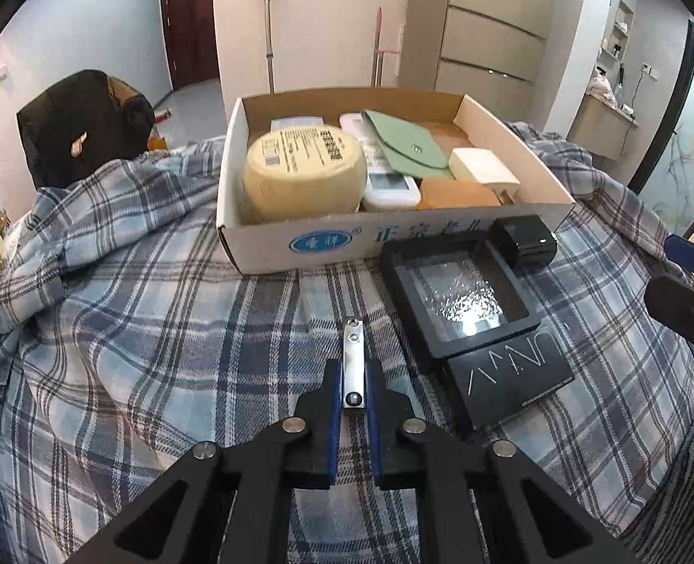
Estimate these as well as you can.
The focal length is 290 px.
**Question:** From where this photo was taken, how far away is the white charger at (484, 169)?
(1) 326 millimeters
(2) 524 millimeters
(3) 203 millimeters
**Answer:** (3)

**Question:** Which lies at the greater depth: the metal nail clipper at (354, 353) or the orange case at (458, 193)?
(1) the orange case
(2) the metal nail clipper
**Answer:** (1)

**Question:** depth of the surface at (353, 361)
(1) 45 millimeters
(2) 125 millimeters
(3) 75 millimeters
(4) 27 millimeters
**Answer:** (2)

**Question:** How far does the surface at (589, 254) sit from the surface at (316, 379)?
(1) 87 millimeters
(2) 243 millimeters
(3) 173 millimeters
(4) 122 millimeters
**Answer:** (2)

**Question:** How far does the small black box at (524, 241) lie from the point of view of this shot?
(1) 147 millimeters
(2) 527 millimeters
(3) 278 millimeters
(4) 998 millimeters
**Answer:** (1)

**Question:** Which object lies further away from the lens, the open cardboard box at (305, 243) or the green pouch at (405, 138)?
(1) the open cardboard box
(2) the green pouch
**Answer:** (2)

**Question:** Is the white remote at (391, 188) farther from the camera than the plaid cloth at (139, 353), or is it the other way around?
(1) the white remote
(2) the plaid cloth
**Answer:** (1)

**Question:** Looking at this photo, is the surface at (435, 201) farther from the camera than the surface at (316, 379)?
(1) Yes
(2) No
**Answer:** (1)

